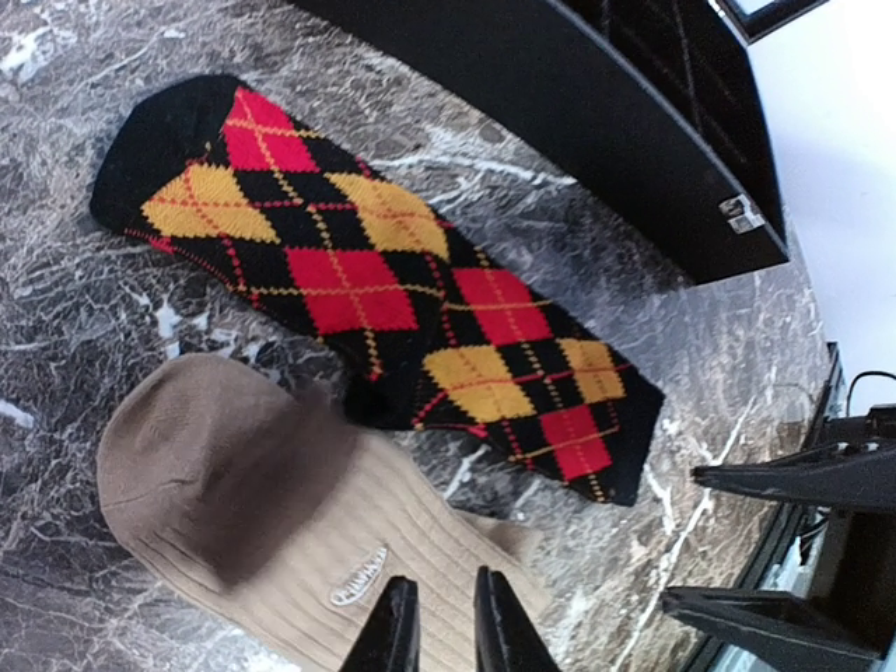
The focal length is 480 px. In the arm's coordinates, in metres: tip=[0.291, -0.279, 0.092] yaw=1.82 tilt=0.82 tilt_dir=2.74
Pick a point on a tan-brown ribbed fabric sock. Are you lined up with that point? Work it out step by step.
Tan-brown ribbed fabric sock: at (277, 514)
Going straight down, the gripper lands at: (347, 541)
Error right in the picture ≈ -0.021 m
Error up in the picture ≈ 0.010 m
Picture right, in the arm's axes = (cos(yaw), sin(yaw)) = (cos(1.82), sin(1.82)) = (-0.247, 0.969)
Picture up, in the arm's axes = (-sin(yaw), cos(yaw)) = (-0.969, -0.247)
Move = error right · picture right + error up · picture up = -0.021 · (-0.247, 0.969) + 0.010 · (-0.969, -0.247) = (-0.005, -0.023) m
Goal = tip + move = (0.291, -0.279) + (-0.005, -0.023) = (0.286, -0.302) m
Length of the move = √((-0.005)² + (-0.023)²) = 0.024 m
Lined up (within 0.02 m)? 0.024 ≥ 0.02, so no
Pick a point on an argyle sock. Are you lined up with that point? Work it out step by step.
Argyle sock: at (213, 175)
Going straight down, the gripper lands at: (347, 541)
Error right in the picture ≈ -0.048 m
Error up in the picture ≈ 0.118 m
Picture right, in the arm's axes = (cos(yaw), sin(yaw)) = (cos(1.82), sin(1.82)) = (-0.247, 0.969)
Picture up, in the arm's axes = (-sin(yaw), cos(yaw)) = (-0.969, -0.247)
Move = error right · picture right + error up · picture up = -0.048 · (-0.247, 0.969) + 0.118 · (-0.969, -0.247) = (-0.102, -0.076) m
Goal = tip + move = (0.291, -0.279) + (-0.102, -0.076) = (0.189, -0.355) m
Length of the move = √((-0.102)² + (-0.076)²) = 0.127 m
Lined up (within 0.02 m)? 0.127 ≥ 0.02, so no
